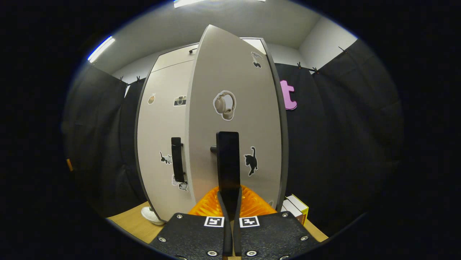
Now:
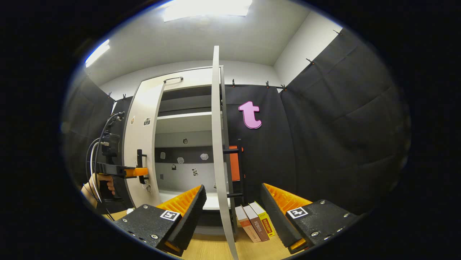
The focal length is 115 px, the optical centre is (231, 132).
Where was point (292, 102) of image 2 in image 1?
[326, 86]
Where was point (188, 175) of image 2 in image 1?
hidden
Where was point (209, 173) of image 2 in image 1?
hidden
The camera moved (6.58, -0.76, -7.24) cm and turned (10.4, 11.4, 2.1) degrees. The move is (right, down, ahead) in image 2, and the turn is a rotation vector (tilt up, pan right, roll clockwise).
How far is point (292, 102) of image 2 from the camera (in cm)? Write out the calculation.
Match in image 1: (326, 86)
Lens distortion: too large to triangulate
Depth by eye ≈ 84.9 cm
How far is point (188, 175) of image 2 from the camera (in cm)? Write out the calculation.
Match in image 1: hidden, so can't triangulate
Depth by eye ≈ 60.3 cm
